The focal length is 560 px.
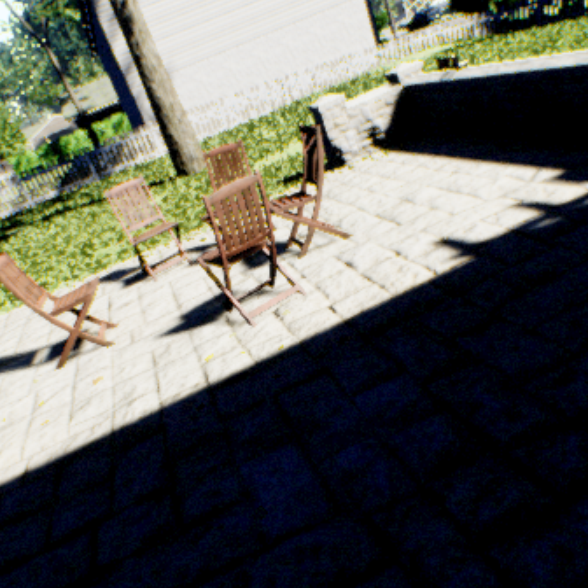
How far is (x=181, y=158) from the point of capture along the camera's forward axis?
14165 millimetres

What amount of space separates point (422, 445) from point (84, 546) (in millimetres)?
1862

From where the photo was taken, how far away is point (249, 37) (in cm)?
2325

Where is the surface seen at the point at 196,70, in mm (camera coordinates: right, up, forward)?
(-3845, 8706, 22991)

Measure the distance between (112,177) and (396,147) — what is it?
15535 mm

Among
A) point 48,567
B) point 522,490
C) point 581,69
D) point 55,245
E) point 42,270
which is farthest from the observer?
point 55,245

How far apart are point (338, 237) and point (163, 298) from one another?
6.68 ft

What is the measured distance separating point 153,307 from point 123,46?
19.1 m

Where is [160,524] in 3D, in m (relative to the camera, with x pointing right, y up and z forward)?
(-0.70, -1.21, 2.83)

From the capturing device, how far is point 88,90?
172 feet

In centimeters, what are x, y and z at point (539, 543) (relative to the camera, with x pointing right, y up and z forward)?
(92, -93, 202)

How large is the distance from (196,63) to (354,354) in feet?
71.4

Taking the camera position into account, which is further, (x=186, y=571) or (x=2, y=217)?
(x=2, y=217)

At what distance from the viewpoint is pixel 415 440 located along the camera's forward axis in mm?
2761

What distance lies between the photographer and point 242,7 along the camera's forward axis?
2290 centimetres

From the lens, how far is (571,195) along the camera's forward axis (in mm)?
4865

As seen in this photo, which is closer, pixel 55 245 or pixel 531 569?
pixel 531 569

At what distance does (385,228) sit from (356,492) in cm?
359

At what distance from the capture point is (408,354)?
349cm

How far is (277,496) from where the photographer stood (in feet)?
8.94

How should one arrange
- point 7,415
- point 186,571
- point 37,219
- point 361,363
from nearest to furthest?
point 186,571 < point 361,363 < point 7,415 < point 37,219

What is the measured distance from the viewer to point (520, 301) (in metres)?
3.61
